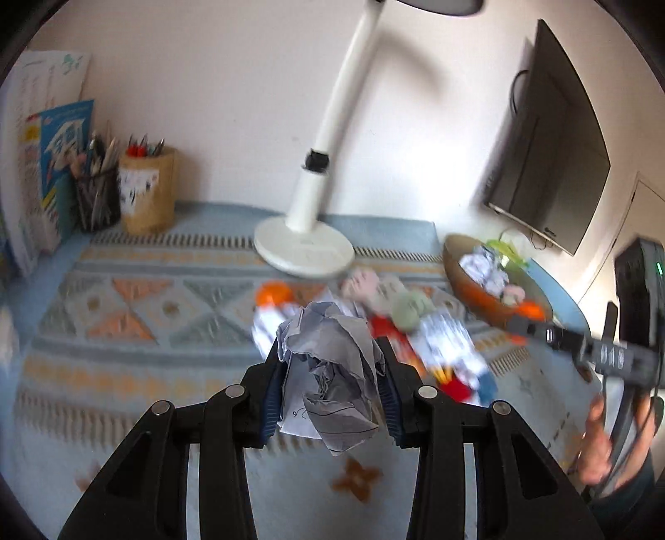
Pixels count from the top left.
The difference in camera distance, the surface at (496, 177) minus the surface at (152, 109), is 16.8 centimetres.
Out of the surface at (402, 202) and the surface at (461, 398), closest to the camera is the surface at (461, 398).
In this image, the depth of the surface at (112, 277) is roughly 22.6 centimetres.
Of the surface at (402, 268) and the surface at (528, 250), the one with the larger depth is the surface at (528, 250).
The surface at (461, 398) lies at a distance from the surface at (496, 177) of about 45.9 centimetres.
